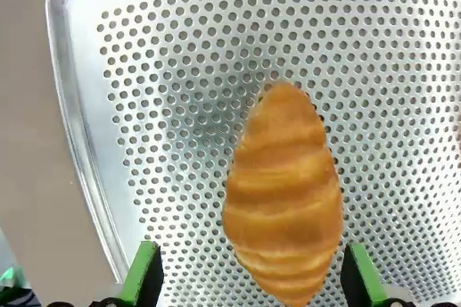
With respect to the bread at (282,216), the perforated metal tray at (399,36) is positioned to the right in the frame.
Looking at the image, the bread is positioned relative to the perforated metal tray at (399,36) in this vertical direction: down.
